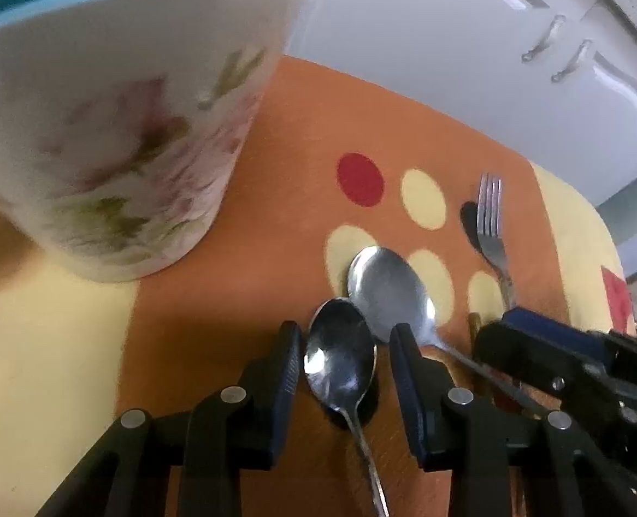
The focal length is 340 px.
the surface at (234, 24) depth (centimetres): 4
the surface at (462, 74) range from camera (centimetres): 45
straight-line distance the surface at (234, 24) to the surface at (506, 72) (centimetres): 56
lens-to-surface at (575, 20) distance (centimetres): 30
distance from camera to the surface at (330, 462) (centimetres): 11
the surface at (361, 125) depth value (centimetres): 20
the surface at (506, 72) range from camera (centimetres): 42
estimated depth of the surface at (281, 402) (centimetres): 8
